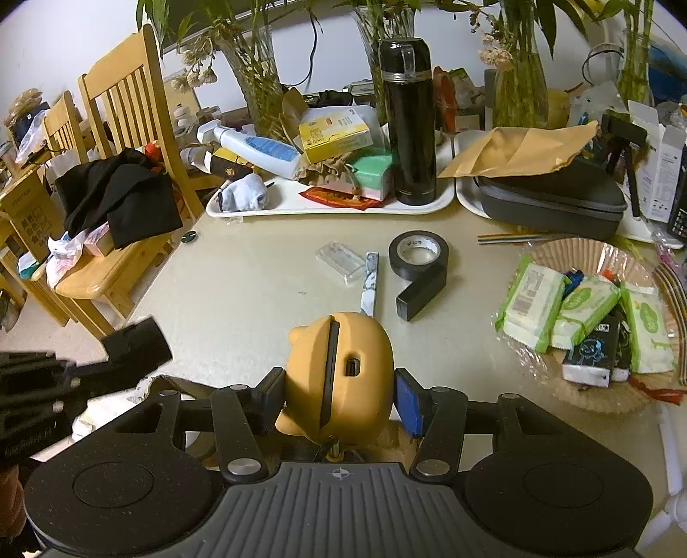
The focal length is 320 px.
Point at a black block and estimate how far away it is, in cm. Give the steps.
Location: (421, 292)
Edges: (397, 314), (445, 267)
Span in pixels = sqrt((445 - 397)^2 + (314 - 267)^2) = 67 px
Actual span: about 7.2 cm
Depth = focal length * actual span / span in pixels = 320 * 7.2 / 67 = 34.4 cm
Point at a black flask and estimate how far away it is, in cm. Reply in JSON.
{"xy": [408, 120], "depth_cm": 35.1}
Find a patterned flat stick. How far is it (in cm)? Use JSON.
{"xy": [370, 283], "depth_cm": 36.0}
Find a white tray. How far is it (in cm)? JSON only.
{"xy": [326, 206], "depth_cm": 47.9}
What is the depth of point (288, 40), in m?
0.830
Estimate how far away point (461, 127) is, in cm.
69.4
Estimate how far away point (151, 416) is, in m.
0.072
